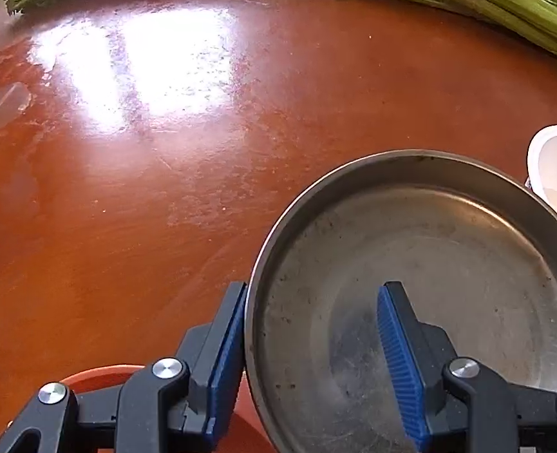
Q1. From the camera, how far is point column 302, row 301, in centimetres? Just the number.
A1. 13.0

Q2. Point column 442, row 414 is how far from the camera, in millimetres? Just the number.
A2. 69

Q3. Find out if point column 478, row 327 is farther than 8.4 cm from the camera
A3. yes

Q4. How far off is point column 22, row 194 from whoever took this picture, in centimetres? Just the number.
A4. 21.8

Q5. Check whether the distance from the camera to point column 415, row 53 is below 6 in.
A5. no

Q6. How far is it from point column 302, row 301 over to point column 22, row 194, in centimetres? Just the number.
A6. 20.0

